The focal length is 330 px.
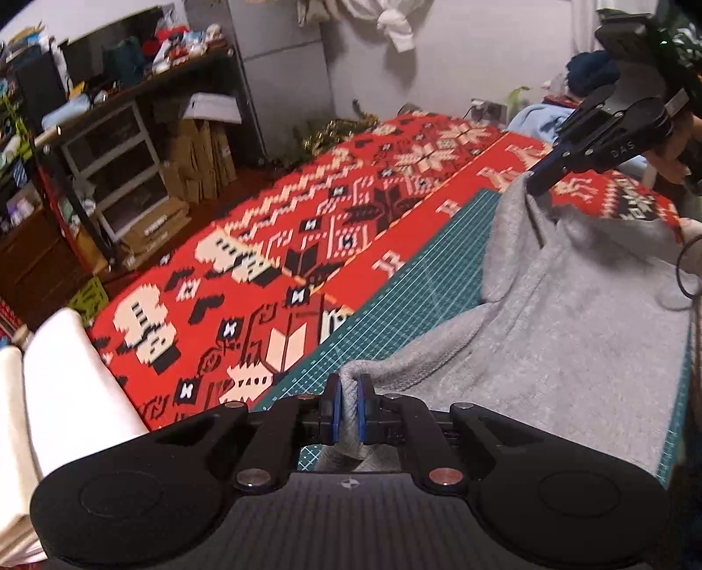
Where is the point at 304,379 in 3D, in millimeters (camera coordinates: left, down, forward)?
(35, 55, 239)

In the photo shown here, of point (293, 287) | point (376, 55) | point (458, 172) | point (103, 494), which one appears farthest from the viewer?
point (376, 55)

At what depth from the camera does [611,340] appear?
18.8cm

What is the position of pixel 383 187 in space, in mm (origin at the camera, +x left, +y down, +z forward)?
(-42, -154, 404)

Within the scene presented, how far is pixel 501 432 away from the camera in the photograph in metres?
0.08

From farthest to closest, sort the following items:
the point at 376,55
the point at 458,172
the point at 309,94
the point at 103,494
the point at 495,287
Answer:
the point at 309,94
the point at 376,55
the point at 458,172
the point at 495,287
the point at 103,494

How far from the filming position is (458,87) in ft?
3.98

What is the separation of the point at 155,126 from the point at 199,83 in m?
0.34

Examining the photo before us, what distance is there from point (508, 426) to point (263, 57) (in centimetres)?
175.6

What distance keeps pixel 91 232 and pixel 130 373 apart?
4.366 ft

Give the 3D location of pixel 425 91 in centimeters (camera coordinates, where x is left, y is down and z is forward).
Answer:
(-37.0, -106.4, 133.4)

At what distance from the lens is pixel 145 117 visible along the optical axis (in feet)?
4.12

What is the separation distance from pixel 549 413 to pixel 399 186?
12.73 inches

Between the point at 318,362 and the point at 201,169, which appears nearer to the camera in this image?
the point at 318,362

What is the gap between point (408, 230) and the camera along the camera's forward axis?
0.34 m

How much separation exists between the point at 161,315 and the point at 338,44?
1.83 meters

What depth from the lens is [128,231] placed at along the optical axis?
55.37 inches

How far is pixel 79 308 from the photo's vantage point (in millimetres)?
1050

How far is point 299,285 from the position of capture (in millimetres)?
309

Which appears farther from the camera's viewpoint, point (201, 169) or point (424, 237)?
point (201, 169)

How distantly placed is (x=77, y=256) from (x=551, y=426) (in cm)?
172.2

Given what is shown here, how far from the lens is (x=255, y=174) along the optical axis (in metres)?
1.60
